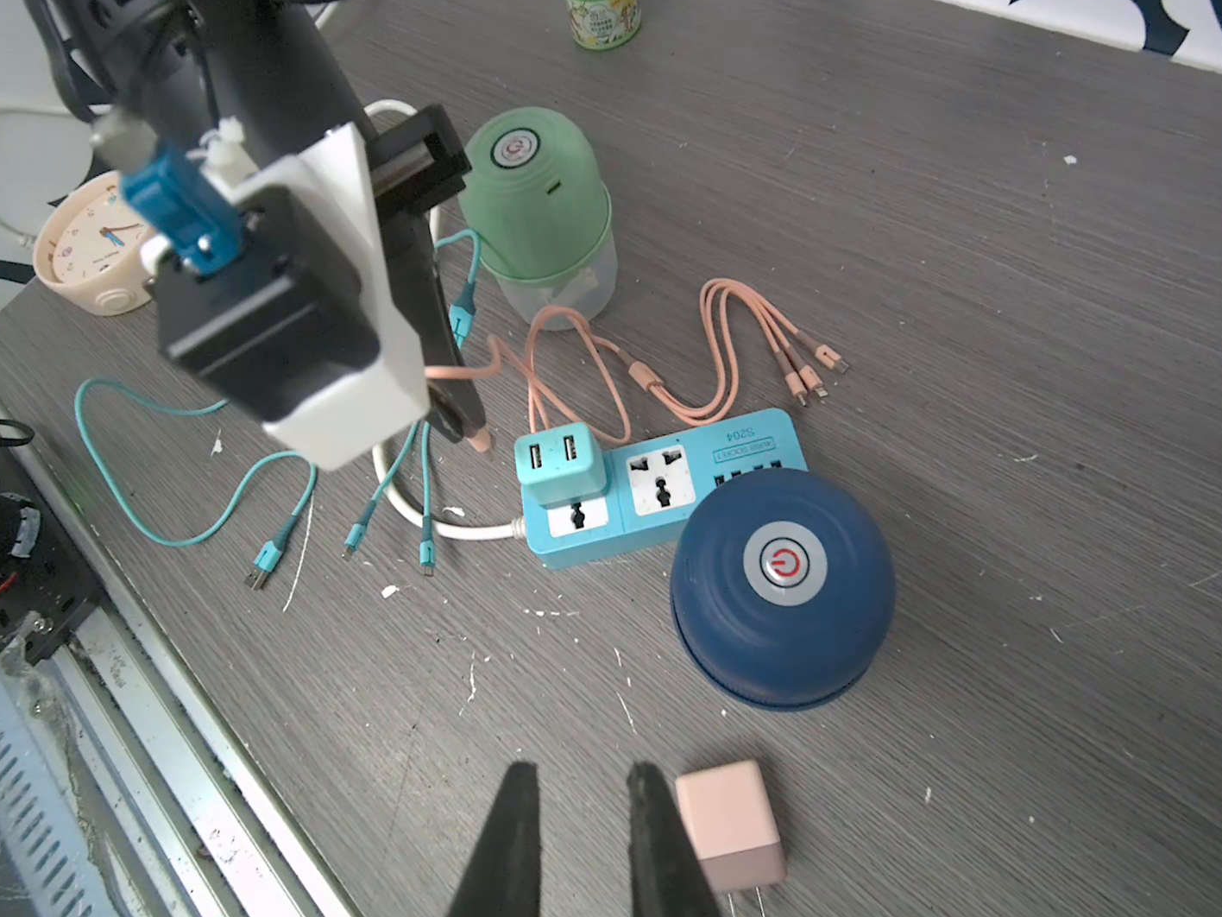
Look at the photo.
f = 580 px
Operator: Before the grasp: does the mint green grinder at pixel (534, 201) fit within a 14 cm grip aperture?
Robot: Yep
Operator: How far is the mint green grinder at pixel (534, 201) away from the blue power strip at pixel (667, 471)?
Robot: 15.5 cm
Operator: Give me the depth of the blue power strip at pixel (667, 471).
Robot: 32.3 cm
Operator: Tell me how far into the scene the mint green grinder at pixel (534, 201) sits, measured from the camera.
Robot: 31.4 cm
